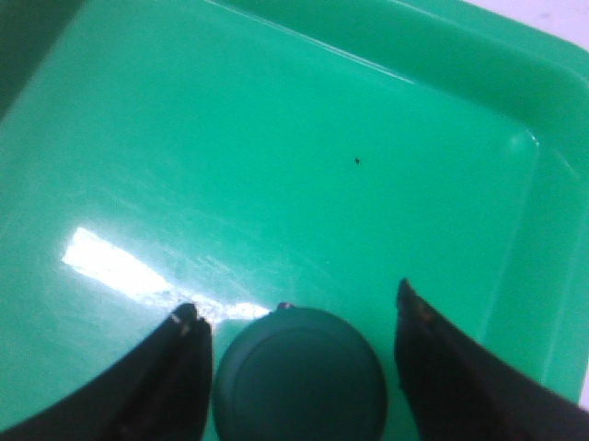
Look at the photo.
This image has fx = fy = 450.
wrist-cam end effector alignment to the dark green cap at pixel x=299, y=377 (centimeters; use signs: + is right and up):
(-0.1, 0.0)
